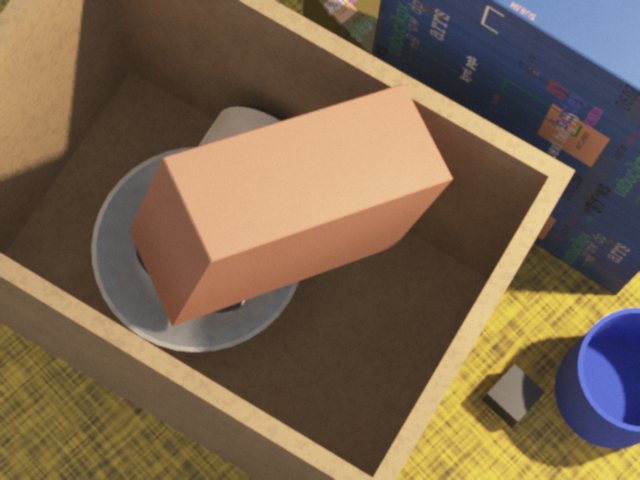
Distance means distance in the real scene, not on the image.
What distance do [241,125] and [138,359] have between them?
0.680 feet

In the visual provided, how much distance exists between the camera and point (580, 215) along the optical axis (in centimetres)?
88.0

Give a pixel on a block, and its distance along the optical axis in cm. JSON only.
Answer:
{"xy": [513, 396], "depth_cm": 91.7}

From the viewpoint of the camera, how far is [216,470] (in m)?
0.925

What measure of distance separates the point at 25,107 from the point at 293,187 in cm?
20.8

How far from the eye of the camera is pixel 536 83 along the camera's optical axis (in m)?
0.761

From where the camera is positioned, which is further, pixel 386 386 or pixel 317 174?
pixel 386 386

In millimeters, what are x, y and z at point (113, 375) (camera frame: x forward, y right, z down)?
(849, -120, 79)

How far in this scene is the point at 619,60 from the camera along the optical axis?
70.4cm

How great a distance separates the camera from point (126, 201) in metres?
0.948

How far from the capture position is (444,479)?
36.52 inches

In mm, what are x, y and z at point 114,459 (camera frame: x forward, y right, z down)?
(925, -130, 139)

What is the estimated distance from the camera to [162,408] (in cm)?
86.1

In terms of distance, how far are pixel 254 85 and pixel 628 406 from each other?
317mm

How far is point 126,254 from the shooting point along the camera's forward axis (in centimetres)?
94.8

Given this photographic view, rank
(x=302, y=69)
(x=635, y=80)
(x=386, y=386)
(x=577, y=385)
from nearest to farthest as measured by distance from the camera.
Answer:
1. (x=635, y=80)
2. (x=302, y=69)
3. (x=577, y=385)
4. (x=386, y=386)

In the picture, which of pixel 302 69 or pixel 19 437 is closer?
pixel 302 69

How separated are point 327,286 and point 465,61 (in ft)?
0.729
